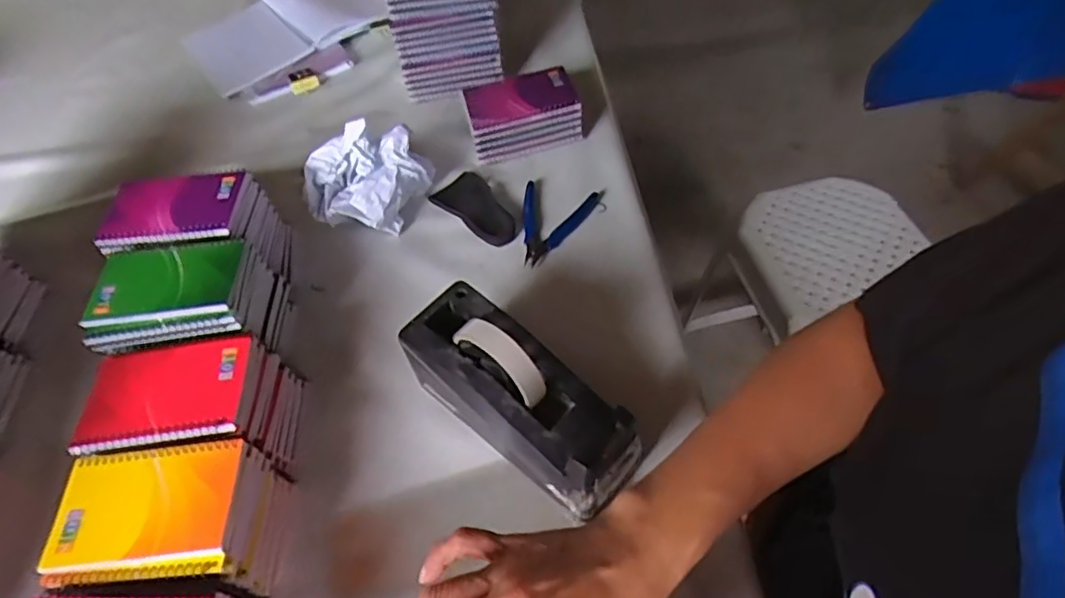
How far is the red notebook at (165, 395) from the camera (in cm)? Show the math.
Edge pixels: (67, 451), (263, 351)
Physical size ~ 17.8 cm
Size in pixels = sqrt((263 - 67)**2 + (451 - 351)**2) = 220 px
Focal length ~ 610 px
Distance from the camera = focal length * physical size / size in pixels = 610 * 17.8 / 220 = 49.4 cm
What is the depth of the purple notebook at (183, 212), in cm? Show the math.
Edge pixels: (96, 231), (244, 209)
Physical size ~ 14.7 cm
Size in pixels = sqrt((244 - 96)**2 + (231 - 209)**2) = 150 px
Distance from the camera = focal length * physical size / size in pixels = 610 * 14.7 / 150 = 59.8 cm
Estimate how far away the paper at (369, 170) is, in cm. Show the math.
Edge pixels: (303, 173), (434, 173)
Physical size ~ 14.7 cm
Size in pixels = 434 - 303 = 131 px
Distance from the camera = focal length * physical size / size in pixels = 610 * 14.7 / 131 = 68.5 cm
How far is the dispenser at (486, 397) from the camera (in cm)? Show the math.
Edge pixels: (417, 314), (623, 487)
Physical size ~ 22.1 cm
Size in pixels = sqrt((623 - 417)**2 + (487 - 314)**2) = 269 px
Distance from the camera = focal length * physical size / size in pixels = 610 * 22.1 / 269 = 50.1 cm
